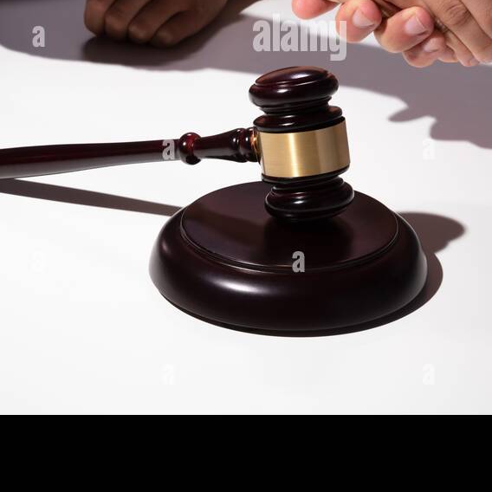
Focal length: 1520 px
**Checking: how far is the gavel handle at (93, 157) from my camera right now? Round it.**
0.70 m

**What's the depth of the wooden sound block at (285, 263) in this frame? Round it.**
0.62 m

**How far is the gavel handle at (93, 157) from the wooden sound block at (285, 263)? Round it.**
0.12 m

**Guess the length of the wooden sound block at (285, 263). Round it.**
0.11 m

